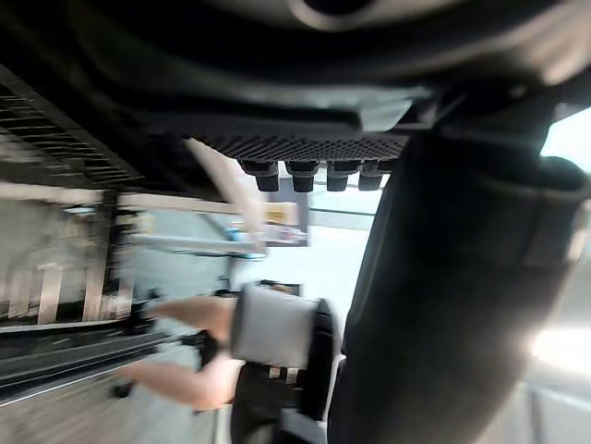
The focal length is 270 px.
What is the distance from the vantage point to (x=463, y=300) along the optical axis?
5.0 cm

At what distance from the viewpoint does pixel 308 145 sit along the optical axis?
0.064 m

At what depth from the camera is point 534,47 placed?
3.5 cm

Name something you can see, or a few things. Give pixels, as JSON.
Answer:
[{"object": "cup", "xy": [271, 328]}]

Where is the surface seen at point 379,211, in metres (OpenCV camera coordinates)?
(0.016, -0.006, 0.063)

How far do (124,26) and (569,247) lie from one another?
7.0 centimetres

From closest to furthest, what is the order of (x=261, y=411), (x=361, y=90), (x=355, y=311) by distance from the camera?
(x=361, y=90) < (x=355, y=311) < (x=261, y=411)

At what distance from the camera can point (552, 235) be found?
0.043m

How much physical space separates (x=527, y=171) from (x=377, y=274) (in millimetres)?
30

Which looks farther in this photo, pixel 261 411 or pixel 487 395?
pixel 261 411

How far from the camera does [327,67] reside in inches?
1.57

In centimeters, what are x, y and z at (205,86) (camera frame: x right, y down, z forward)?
(-1.6, -2.3, 4.3)

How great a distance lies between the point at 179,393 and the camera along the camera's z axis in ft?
3.170

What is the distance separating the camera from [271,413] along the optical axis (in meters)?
0.232

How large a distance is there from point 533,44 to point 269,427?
0.274 meters

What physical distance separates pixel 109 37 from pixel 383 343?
6.7cm

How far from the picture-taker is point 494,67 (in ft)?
0.125

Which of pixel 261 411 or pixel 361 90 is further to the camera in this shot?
pixel 261 411
